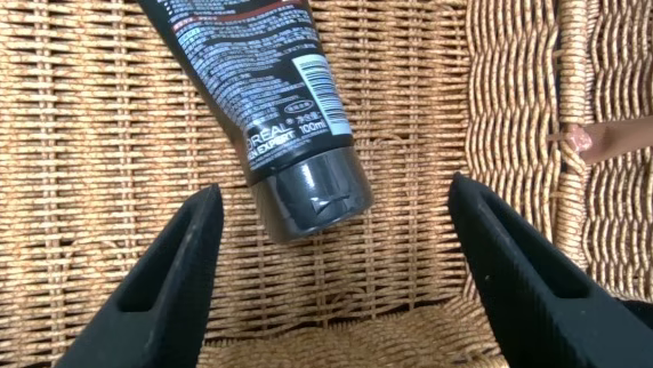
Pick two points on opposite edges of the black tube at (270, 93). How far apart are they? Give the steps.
Actual size ≈ 4.9 cm
Opposite edges: (219, 123), (327, 62)
Size in pixels = √((327 - 219)² + (123 - 62)²) = 124 px
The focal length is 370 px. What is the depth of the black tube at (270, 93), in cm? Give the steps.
Distance = focal length × actual size / size in pixels = 370 × 4.9 / 124 = 14.6 cm
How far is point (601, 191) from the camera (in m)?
0.23
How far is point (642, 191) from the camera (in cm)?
20.8
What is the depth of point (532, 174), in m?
0.17
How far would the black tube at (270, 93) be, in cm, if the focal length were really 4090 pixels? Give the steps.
Distance = focal length × actual size / size in pixels = 4090 × 4.9 / 124 = 161.6 cm
